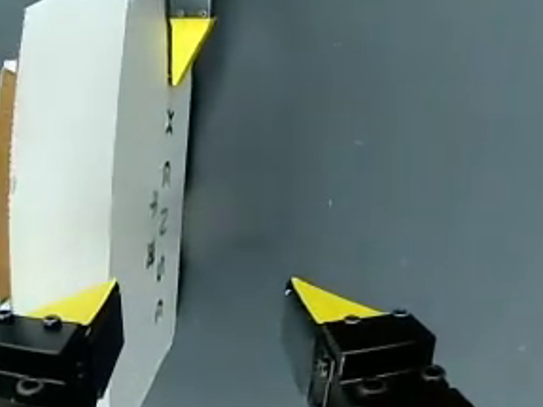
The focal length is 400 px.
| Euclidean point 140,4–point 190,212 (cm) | 19.1 |
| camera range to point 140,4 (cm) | 13.2 |
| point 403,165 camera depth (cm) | 31.7 |
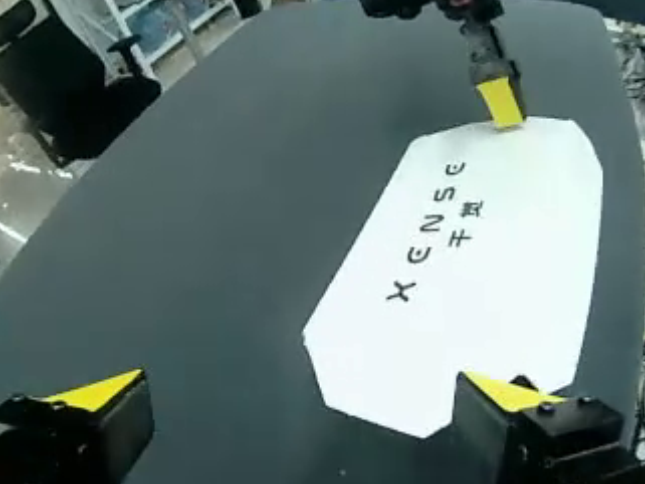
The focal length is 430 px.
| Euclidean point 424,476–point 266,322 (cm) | 16.9 |
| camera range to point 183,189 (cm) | 47.2 |
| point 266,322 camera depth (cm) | 32.7 |
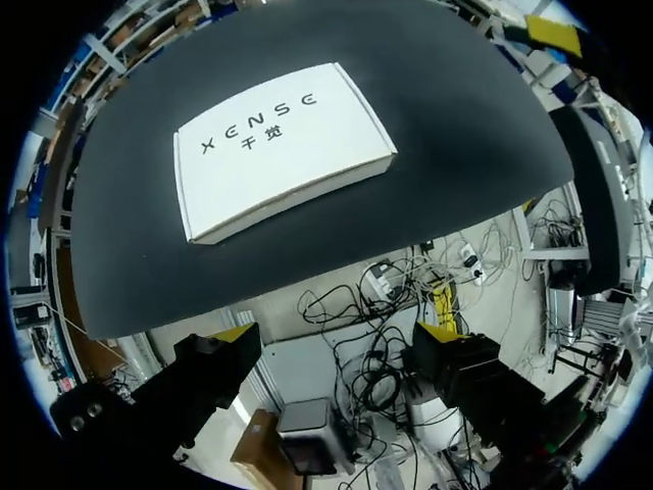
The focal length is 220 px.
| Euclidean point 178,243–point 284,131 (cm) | 17.3 |
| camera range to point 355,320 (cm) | 91.0 |
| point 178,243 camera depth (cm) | 20.1 |
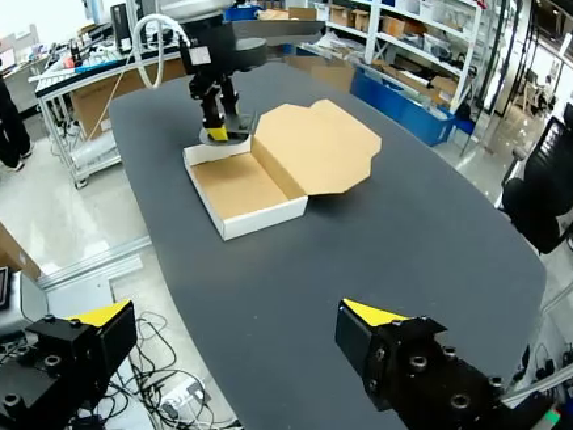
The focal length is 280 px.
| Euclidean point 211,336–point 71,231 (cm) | 140.8 |
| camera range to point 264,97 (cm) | 74.8 |
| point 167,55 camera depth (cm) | 127.7 |
